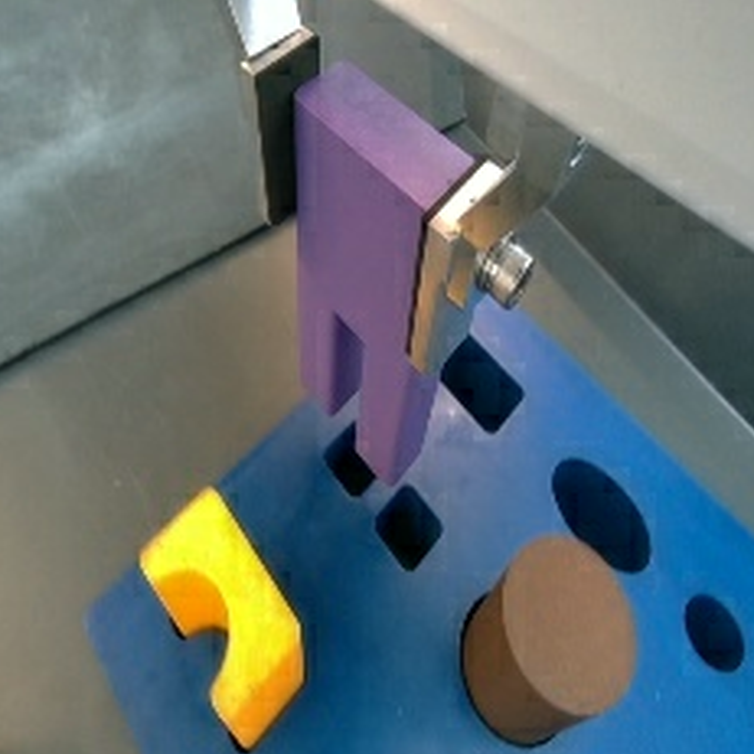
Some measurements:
Query: If you had to point to where the yellow block near (200, 566) is, would you point right or left of centre?
Result: left
Query: Would cropping away the right half of this picture keep the yellow block near (200, 566) in view?
Result: yes
